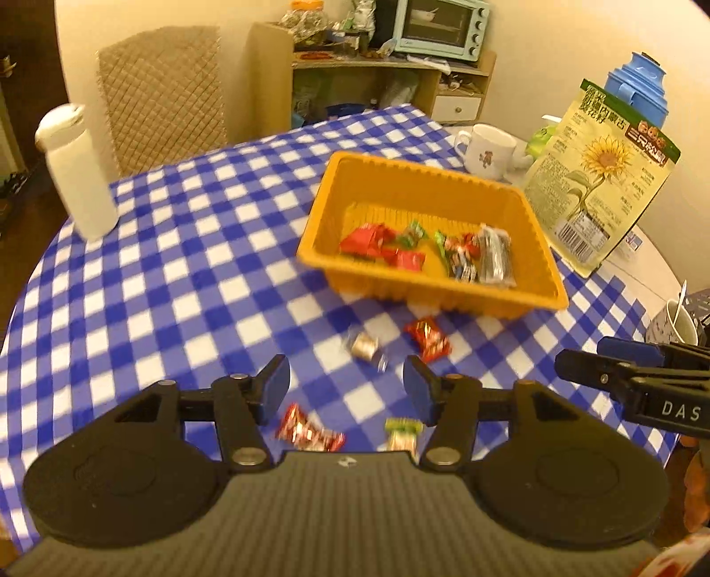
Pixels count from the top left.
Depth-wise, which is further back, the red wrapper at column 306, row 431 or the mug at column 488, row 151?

the mug

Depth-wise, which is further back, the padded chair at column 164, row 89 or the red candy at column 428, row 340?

the padded chair

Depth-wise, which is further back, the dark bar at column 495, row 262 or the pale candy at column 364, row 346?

the dark bar

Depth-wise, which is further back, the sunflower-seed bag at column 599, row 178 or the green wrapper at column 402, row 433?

the sunflower-seed bag

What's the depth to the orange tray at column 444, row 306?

34.2 centimeters

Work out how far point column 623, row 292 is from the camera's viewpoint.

38.7 centimeters

